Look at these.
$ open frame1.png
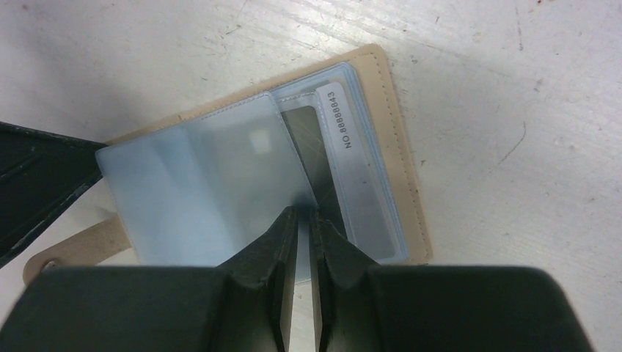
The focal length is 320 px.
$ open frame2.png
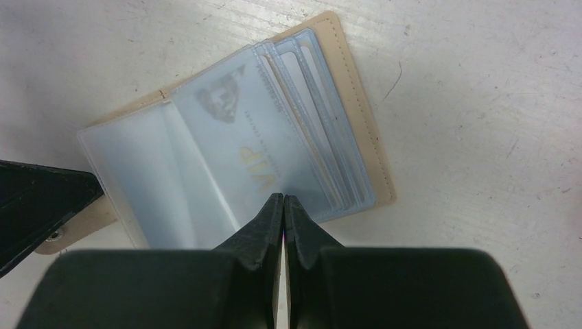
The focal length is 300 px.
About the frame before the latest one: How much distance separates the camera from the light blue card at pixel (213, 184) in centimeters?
16.0 centimeters from the camera.
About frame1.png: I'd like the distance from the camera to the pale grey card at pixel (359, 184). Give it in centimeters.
Around 14.8 centimeters.
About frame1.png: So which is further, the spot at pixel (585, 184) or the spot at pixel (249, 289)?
The farther one is the spot at pixel (585, 184).
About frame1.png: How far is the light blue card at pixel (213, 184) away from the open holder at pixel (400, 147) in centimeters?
I get 9.2 centimeters.
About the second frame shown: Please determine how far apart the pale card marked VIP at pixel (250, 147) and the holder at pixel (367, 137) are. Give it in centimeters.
6.3 centimeters
